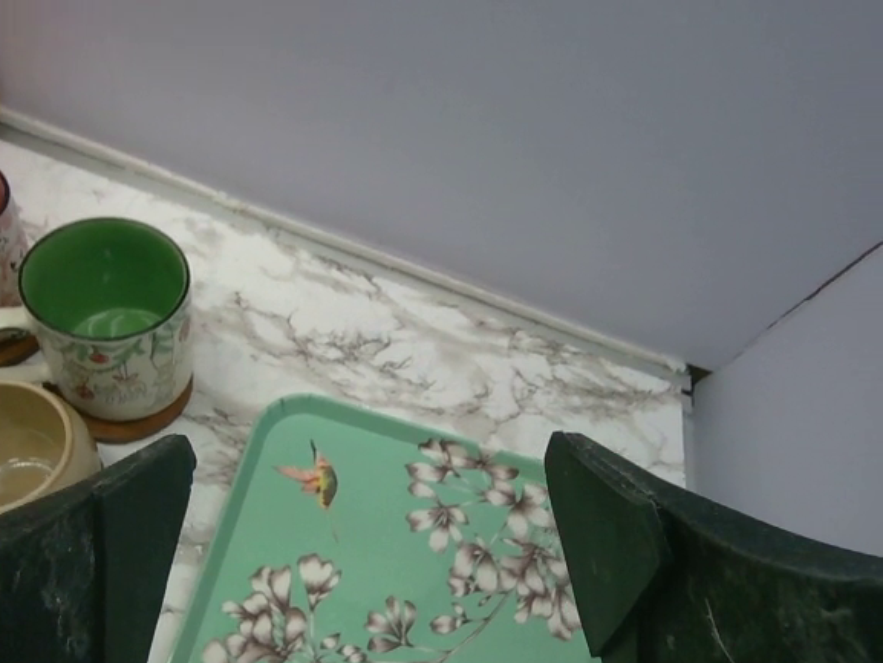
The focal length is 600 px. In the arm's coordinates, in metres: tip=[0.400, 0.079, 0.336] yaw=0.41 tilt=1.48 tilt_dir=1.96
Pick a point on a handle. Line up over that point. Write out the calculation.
Handle: at (11, 317)
Where the gripper would land: (260, 655)
Offset right in the picture: about -0.179 m
Offset up in the picture: about 0.167 m
Picture right, in the arm's axes = (cos(yaw), sin(yaw)) = (cos(0.41), sin(0.41)) = (0.917, 0.399)
Picture up, in the arm's axes = (-sin(yaw), cos(yaw)) = (-0.399, 0.917)
Move = offset right * picture right + offset up * picture up = -0.179 * (0.917, 0.399) + 0.167 * (-0.399, 0.917) = (-0.231, 0.082) m
New position = tip + move = (0.400, 0.079) + (-0.231, 0.082) = (0.169, 0.161) m
Length of the move = sqrt((-0.231)^2 + 0.082^2) = 0.245 m
Lined up already (within 0.02 m)? 0.245 >= 0.02, so no
